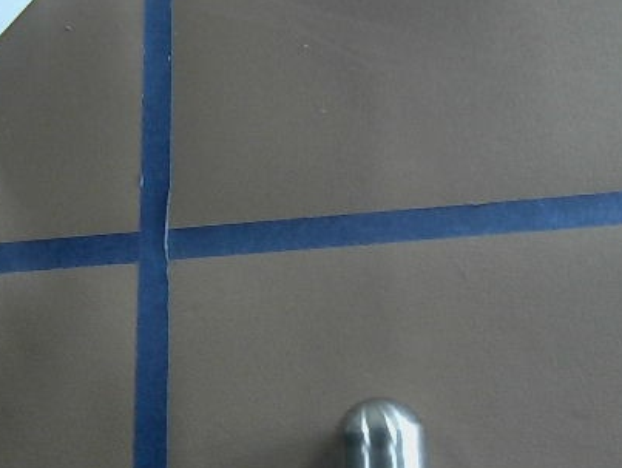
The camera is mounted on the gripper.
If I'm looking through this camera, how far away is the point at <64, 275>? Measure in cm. Maybe 22.6 cm.
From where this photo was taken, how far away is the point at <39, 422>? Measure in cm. It's 21.6 cm away.
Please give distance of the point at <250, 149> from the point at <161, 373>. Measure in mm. About 73 mm, straight-line.
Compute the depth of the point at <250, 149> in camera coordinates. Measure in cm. It's about 22.7 cm away.
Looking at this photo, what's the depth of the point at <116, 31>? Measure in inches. 9.6 in.
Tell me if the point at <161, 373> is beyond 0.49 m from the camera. No.
